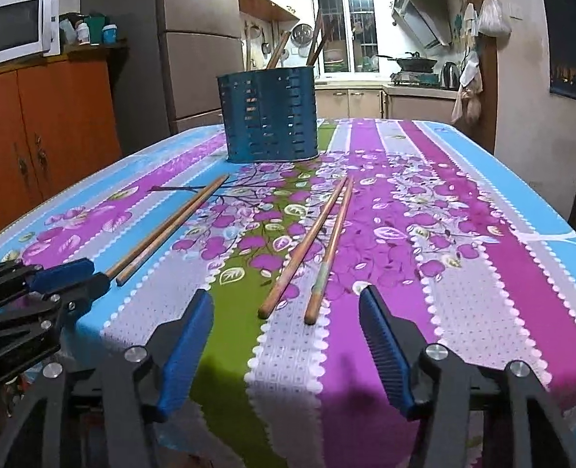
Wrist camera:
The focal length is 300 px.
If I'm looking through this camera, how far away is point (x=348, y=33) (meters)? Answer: 3.041
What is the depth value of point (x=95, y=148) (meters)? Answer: 0.917
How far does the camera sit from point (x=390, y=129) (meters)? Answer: 0.620
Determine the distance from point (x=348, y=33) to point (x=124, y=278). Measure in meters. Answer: 3.859
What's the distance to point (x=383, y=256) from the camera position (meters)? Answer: 0.210
